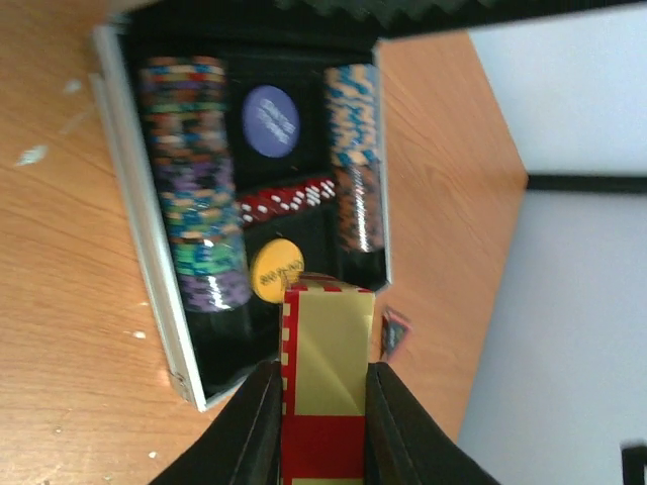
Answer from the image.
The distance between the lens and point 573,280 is 68.5cm.
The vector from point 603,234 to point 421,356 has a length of 43.8cm.
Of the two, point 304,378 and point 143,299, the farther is point 143,299.
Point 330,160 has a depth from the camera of 31.0cm.
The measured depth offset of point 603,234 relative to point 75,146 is 49.1cm.
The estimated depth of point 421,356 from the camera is 50.5cm.
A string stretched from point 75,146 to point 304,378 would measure 17.9cm.
